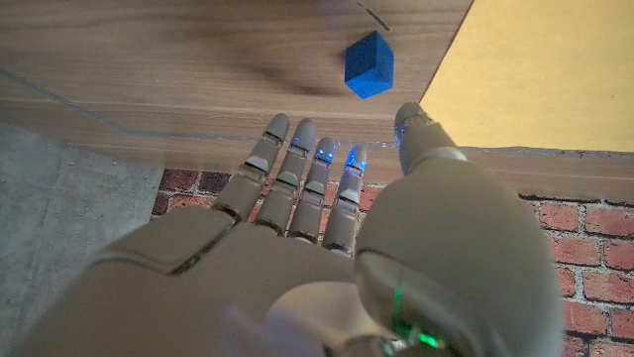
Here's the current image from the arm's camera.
1. The blue block located at (369, 54) width? Answer in mm.
35
